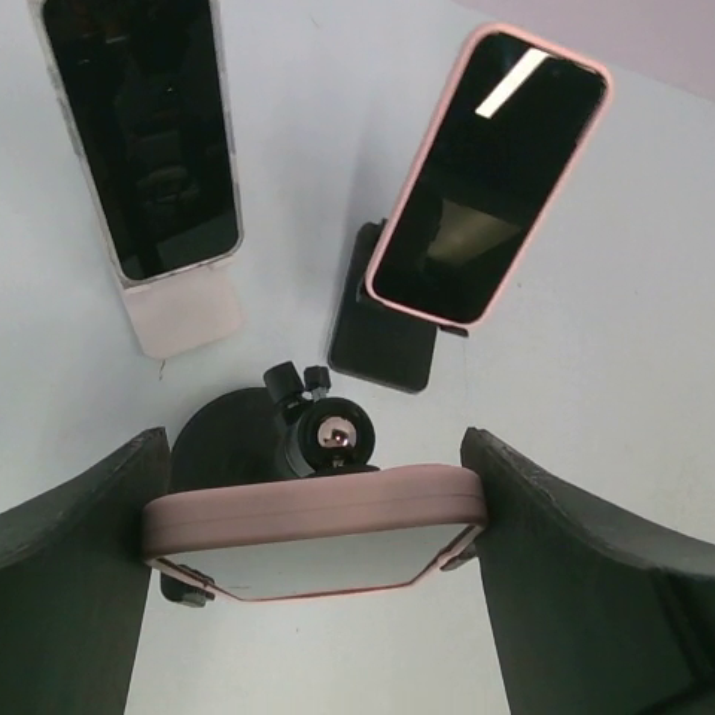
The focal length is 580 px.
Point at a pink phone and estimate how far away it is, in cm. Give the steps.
Location: (523, 100)
Opposite edges: (423, 317), (549, 44)
Size in the image = √((549 − 423)² + (317 − 44)²) = 301 px
Real size ≈ 15.0 cm
Distance from the camera = focal length × real size ÷ size in the image = 580 × 15.0 ÷ 301 = 28.9 cm
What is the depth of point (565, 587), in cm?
8.5
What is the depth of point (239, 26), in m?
0.453
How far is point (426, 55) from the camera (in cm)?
48.8
